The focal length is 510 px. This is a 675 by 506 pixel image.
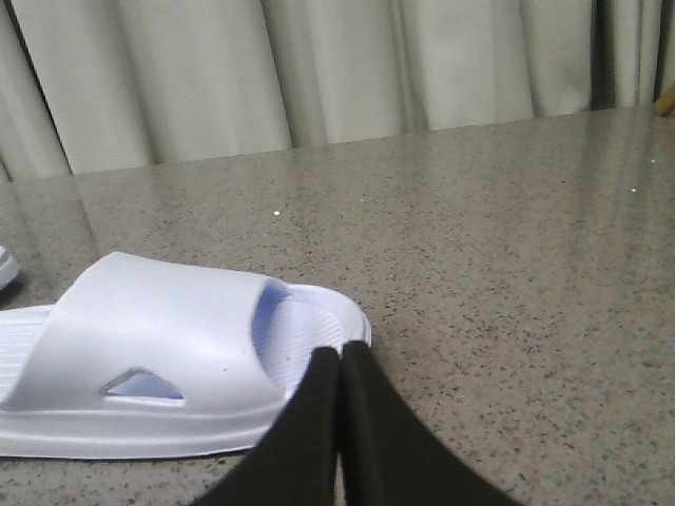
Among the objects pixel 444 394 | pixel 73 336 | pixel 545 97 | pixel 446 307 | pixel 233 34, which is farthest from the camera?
pixel 545 97

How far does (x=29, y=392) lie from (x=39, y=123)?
491 millimetres

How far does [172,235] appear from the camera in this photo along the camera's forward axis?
0.417 m

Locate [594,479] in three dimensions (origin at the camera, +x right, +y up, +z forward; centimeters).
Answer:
(8.6, -8.0, 17.7)

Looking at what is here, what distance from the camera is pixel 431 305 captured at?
0.283m

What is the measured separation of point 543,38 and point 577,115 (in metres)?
0.096

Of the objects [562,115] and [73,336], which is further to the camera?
[562,115]

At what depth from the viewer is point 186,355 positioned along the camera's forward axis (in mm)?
199

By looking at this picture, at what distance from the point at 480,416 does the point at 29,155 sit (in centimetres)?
60.5

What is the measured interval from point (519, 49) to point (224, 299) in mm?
495

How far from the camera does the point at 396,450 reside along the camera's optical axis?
0.073m

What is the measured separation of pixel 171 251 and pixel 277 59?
0.294 m

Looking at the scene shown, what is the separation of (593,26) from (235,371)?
583mm

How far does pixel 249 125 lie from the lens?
603 mm

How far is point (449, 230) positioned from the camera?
0.366 m

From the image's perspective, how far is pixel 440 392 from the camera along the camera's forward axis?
0.222 meters

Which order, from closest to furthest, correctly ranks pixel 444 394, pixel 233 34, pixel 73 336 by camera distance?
pixel 73 336 → pixel 444 394 → pixel 233 34

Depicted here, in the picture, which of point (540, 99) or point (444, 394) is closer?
point (444, 394)

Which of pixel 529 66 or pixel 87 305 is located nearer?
pixel 87 305

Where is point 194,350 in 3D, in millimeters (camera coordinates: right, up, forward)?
(-57, -42, 200)

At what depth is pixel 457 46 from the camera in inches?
22.75

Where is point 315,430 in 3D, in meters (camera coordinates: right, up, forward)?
(-0.004, -0.029, 0.079)

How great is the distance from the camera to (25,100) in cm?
57.8
